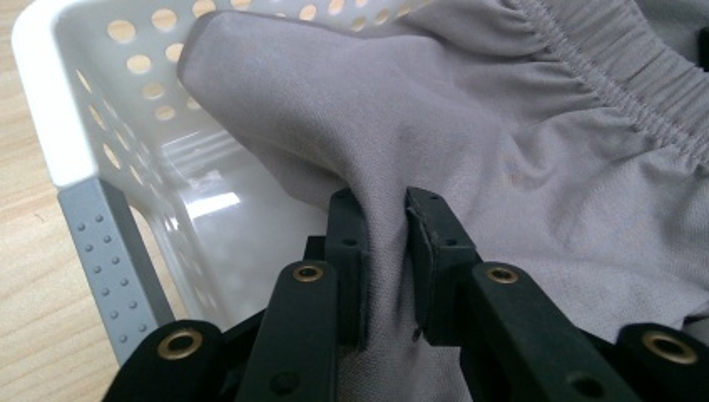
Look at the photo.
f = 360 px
| the surface at [469, 285] or the basket seen at [51, 108] in front | The surface at [469, 285]. |
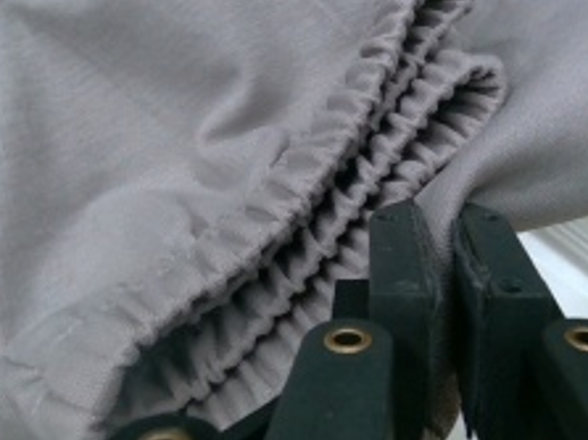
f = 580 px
| the gathered waistband seen at [352, 159] or the surface at [188, 77] in front | The gathered waistband seen at [352, 159]. |
